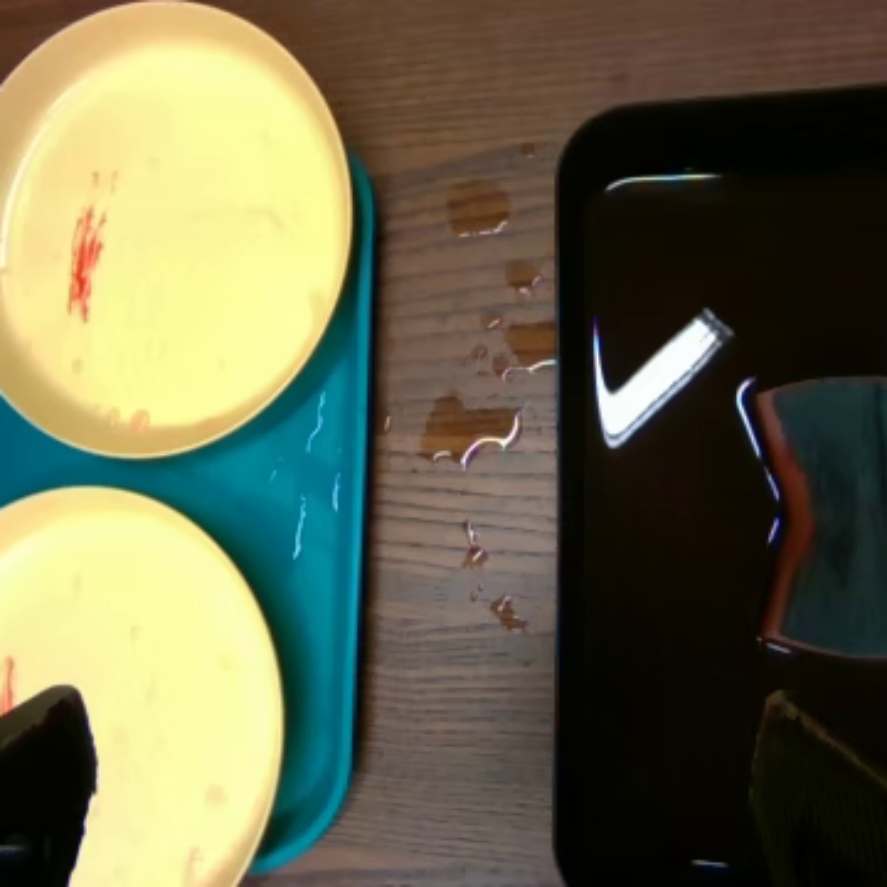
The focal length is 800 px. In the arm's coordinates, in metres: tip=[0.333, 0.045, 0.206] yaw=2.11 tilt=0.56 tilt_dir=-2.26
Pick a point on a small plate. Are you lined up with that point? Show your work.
Small plate: at (85, 595)
Going straight down, the gripper lands at: (539, 587)
Error right in the picture ≈ -0.190 m
Error up in the picture ≈ -0.008 m
Picture right, in the arm's axes = (cos(yaw), sin(yaw)) = (cos(2.11), sin(2.11)) = (-0.513, 0.858)
Picture up, in the arm's axes = (-sin(yaw), cos(yaw)) = (-0.858, -0.513)
Move = error right * picture right + error up * picture up = -0.190 * (-0.513, 0.858) + (-0.008) * (-0.858, -0.513) = (0.104, -0.159) m
New position = tip + move = (0.333, 0.045) + (0.104, -0.159) = (0.437, -0.114) m
Length of the move = sqrt(0.104^2 + (-0.159)^2) = 0.190 m
Lined up (within 0.02 m)? 0.190 >= 0.02, so no
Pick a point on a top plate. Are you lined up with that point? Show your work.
Top plate: at (149, 208)
Going straight down, the gripper lands at: (539, 587)
Error right in the picture ≈ -0.165 m
Error up in the picture ≈ 0.159 m
Picture right, in the arm's axes = (cos(yaw), sin(yaw)) = (cos(2.11), sin(2.11)) = (-0.513, 0.858)
Picture up, in the arm's axes = (-sin(yaw), cos(yaw)) = (-0.858, -0.513)
Move = error right * picture right + error up * picture up = -0.165 * (-0.513, 0.858) + 0.159 * (-0.858, -0.513) = (-0.052, -0.223) m
New position = tip + move = (0.333, 0.045) + (-0.052, -0.223) = (0.281, -0.178) m
Length of the move = sqrt((-0.052)^2 + (-0.223)^2) = 0.229 m
Lined up (within 0.02 m)? 0.229 >= 0.02, so no
